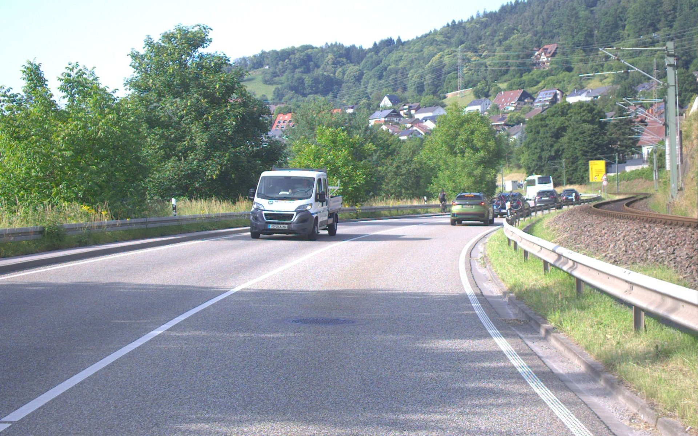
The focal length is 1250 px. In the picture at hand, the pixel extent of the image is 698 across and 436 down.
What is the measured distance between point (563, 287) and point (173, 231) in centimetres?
2305

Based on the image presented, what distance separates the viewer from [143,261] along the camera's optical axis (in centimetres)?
2582

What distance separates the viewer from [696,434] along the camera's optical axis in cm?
782

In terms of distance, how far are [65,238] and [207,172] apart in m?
24.4

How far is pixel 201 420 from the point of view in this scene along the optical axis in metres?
8.42

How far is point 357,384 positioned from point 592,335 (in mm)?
3369

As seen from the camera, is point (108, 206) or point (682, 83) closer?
point (108, 206)

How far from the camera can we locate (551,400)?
9.50m

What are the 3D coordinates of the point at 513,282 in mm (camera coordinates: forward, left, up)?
(20527, -2747, -1126)

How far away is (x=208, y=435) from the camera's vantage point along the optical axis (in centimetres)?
782

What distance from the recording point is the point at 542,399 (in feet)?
31.5

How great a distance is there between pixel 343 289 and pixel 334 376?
30.0ft

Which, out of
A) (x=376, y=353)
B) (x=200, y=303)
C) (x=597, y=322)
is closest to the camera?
(x=376, y=353)

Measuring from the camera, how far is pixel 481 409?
905 cm

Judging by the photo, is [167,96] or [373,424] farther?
[167,96]

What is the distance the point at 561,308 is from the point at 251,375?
5964 millimetres

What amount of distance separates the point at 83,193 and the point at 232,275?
1463cm

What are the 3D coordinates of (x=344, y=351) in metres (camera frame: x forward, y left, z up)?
(12.22, 0.02, -1.35)

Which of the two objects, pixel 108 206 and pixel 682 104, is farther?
pixel 682 104

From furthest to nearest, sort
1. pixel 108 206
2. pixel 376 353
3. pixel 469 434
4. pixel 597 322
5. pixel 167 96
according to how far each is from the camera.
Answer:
pixel 167 96, pixel 108 206, pixel 597 322, pixel 376 353, pixel 469 434

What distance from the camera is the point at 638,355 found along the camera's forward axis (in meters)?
11.0

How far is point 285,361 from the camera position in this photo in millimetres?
11371

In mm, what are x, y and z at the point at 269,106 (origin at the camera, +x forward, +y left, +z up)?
(55079, 3401, 4697)
